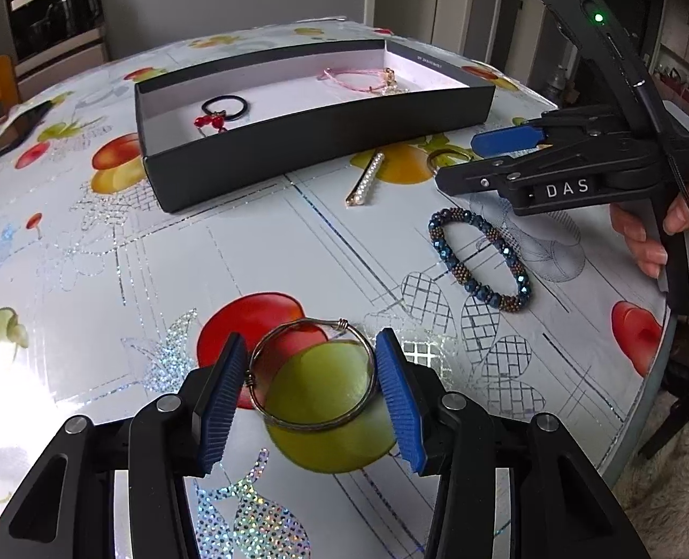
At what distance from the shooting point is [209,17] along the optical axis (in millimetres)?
991

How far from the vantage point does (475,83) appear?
0.852ft

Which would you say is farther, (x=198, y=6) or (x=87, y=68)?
(x=198, y=6)

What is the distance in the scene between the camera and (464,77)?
26.8cm

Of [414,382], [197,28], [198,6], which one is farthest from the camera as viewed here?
[197,28]

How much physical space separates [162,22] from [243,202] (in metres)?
1.404

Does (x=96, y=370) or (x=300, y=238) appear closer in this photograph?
(x=96, y=370)

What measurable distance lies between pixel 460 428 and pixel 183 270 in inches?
5.51

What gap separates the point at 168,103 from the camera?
0.823 ft

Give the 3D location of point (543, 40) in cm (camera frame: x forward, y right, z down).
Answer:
(215.6, 205.9, -227.4)

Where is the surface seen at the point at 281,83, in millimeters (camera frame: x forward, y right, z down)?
(295, -63, -204)

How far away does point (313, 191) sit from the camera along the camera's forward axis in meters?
0.192

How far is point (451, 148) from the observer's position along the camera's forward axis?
0.239m

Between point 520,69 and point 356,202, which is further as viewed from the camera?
point 520,69

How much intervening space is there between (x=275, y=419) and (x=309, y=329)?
4.1 cm

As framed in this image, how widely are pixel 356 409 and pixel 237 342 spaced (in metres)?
0.050

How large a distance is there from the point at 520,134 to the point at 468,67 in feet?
1.071

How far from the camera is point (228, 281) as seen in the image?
0.148m

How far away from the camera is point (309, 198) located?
0.187m

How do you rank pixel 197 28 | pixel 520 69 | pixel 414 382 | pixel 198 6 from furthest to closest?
pixel 520 69
pixel 197 28
pixel 198 6
pixel 414 382

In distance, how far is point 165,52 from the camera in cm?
42.9

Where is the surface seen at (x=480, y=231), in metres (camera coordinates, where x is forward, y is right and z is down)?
(0.181, 0.080, -0.027)

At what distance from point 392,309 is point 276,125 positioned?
118mm
